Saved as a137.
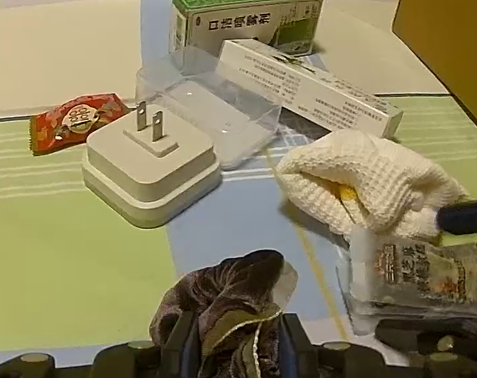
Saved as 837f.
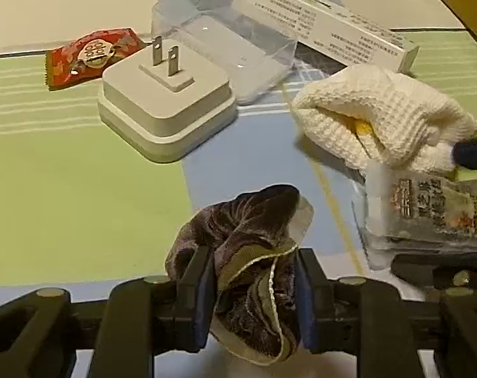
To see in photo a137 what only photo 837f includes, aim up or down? Down.
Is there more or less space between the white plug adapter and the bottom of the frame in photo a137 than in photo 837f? Less.
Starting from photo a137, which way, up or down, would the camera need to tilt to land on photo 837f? Down.
